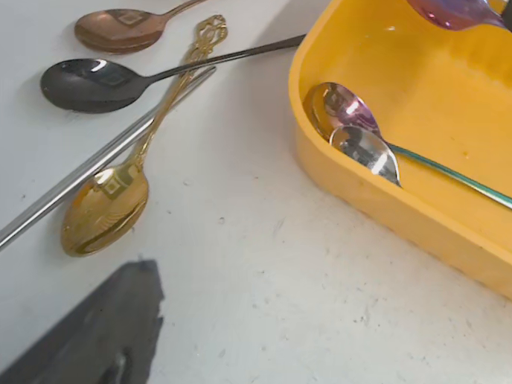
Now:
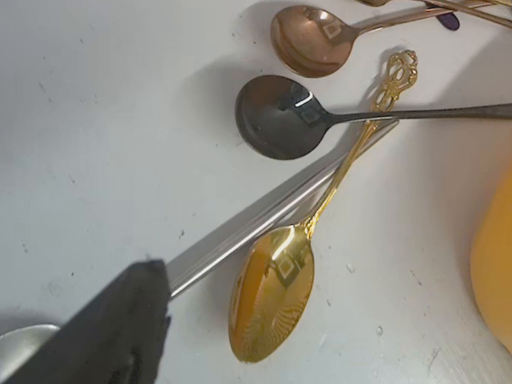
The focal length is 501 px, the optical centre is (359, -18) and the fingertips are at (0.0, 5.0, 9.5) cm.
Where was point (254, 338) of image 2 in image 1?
[85, 239]
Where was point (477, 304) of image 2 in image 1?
[312, 178]
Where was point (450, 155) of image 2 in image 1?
[271, 81]
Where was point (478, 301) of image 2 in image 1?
[312, 176]
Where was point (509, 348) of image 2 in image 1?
[349, 201]
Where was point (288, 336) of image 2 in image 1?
[123, 235]
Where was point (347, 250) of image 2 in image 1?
[180, 171]
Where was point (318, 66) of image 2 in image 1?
[122, 45]
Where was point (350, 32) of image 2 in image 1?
[157, 17]
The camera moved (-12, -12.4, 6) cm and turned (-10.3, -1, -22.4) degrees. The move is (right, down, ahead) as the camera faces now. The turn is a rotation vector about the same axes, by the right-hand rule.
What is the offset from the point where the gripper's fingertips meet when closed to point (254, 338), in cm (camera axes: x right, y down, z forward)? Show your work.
In image 1: (85, 239)
Lens distortion: small
Corrected for the turn = (85, 239) rotated by (10.3, 1, 22.4) degrees = (54, 23)
Shift in y = 23 − 338 = -315 px
Pixels from centre = 23 − (-18) = 41 px
Depth = (focal length × move down − pixels from centre × move ahead) / shift = (501 × (-12.4) − 41 × 6) / (-315) = (-6212.4 − 246) / (-315) = -6458.4 / (-315) = 20.5 cm
Right of the camera ≈ -4.4 cm
Down from the camera ≈ 13.7 cm
Offset = (right, down, depth) − fingertips = (-4.4, 13.7, 20.5) − (0.0, 5.0, 9.5) = (-4.4, 8.7, 11.0) cm
Would closing now pinch that exact spot? no
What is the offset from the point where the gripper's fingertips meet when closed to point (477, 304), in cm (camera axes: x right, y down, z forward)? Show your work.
In image 1: (312, 178)
Lens distortion: small
Corrected for the turn = (312, 178) rotated by (10.3, 1, 22.4) degrees = (272, 53)
Shift in y = 53 − 304 = -251 px
Pixels from centre = 53 − (-18) = 71 px
Depth = (focal length × move down − pixels from centre × move ahead) / shift = (501 × (-12.4) − 71 × 6) / (-251) = (-6212.4 − 426) / (-251) = -6638.4 / (-251) = 26.4 cm
Right of the camera ≈ 6.1 cm
Down from the camera ≈ 15.8 cm
Offset = (right, down, depth) − fingertips = (6.1, 15.8, 26.4) − (0.0, 5.0, 9.5) = (6.1, 10.8, 16.9) cm
Would closing now pinch that exact spot? no
